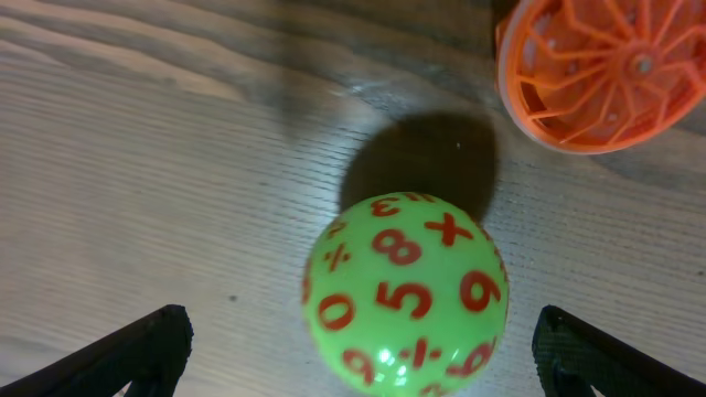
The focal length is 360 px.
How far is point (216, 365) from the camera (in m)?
0.21
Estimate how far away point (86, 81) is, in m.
0.14
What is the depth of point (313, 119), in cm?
13.3
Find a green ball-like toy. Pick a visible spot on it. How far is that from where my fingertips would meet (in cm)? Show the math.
Where the fingertips would meet: at (351, 325), depth ~ 9.5 cm
Green ball-like toy: at (405, 301), depth ~ 8.8 cm
Ahead = object depth - fingertip depth = 8.8 - 9.5 = -0.7 cm
Right of the fingertips ~ 1.3 cm
Down from the fingertips ~ -0.8 cm
Straight-line distance = sqrt(ahead**2 + right**2 + down**2) = sqrt((-0.7)**2 + 1.3**2 + (-0.8)**2) = 1.7 cm
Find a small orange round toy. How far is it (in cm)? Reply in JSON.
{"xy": [601, 58], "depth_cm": 8.6}
